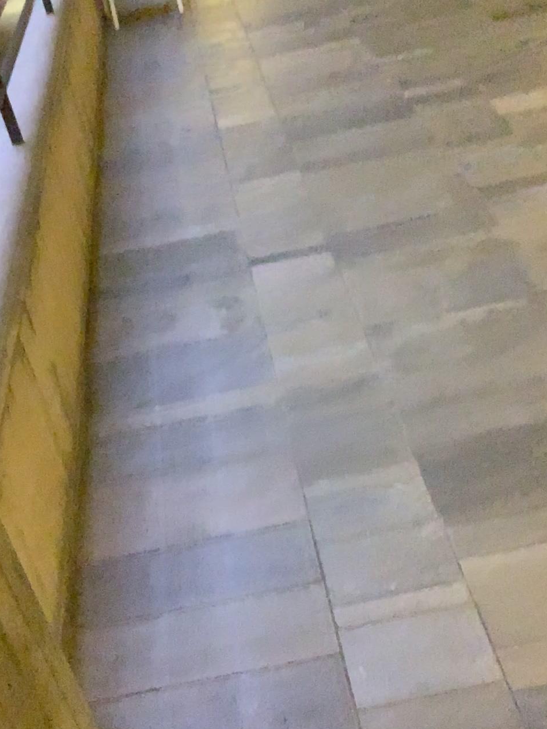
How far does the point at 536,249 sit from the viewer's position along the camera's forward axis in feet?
10.4

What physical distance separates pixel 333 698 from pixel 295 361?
1226mm

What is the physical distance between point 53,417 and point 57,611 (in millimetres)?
447

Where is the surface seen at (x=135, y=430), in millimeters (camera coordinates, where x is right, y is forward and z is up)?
(-408, 2686, -195)

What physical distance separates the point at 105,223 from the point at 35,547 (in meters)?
2.15

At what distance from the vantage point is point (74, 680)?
195cm

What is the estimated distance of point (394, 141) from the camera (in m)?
4.16

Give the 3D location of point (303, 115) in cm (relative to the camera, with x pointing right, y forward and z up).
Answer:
(15, 460, 124)

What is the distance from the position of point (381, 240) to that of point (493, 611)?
177 cm

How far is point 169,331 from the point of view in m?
3.10

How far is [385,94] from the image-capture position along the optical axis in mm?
4667

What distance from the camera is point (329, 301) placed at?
3.12 m

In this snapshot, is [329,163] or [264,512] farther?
[329,163]

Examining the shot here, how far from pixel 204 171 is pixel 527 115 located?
1.47m

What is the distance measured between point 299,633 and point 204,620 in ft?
0.73

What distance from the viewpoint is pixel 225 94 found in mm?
5017

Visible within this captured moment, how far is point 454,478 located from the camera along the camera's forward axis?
2.31m

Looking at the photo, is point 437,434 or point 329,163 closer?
point 437,434

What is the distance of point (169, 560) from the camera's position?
7.33 ft

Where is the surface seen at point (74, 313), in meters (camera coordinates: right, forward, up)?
(-0.55, 2.51, 0.14)
